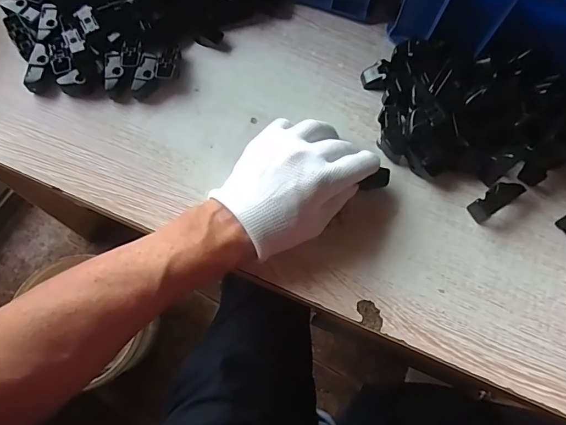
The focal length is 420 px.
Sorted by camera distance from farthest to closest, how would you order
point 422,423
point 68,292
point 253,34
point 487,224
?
point 422,423 > point 253,34 > point 487,224 > point 68,292

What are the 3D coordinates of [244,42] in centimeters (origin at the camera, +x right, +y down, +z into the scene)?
(-4.0, -17.8, 43.4)

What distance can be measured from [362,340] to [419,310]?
2.542 ft

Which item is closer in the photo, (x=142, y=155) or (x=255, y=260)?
(x=255, y=260)

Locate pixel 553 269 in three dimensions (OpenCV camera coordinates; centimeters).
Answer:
(24.2, 5.1, 37.6)

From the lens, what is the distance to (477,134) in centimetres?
39.4

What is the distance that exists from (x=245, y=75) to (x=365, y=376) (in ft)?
2.90

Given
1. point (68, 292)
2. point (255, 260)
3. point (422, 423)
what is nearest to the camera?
point (68, 292)

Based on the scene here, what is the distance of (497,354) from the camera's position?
13.74 inches

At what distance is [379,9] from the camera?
0.43 m

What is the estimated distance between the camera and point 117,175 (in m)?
0.38

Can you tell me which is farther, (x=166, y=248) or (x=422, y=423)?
(x=422, y=423)

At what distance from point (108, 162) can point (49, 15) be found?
168 millimetres

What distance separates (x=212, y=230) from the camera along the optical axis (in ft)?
1.06

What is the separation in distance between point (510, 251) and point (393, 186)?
0.12 m

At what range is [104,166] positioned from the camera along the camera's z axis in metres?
0.38

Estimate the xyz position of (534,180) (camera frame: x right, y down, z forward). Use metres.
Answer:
(0.235, -0.031, 0.393)

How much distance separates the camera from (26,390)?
0.28 meters

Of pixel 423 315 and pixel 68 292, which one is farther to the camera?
pixel 423 315

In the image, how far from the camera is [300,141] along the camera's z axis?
1.126ft

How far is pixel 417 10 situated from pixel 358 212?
206mm

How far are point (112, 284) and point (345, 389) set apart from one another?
0.89m

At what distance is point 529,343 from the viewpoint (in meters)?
0.35
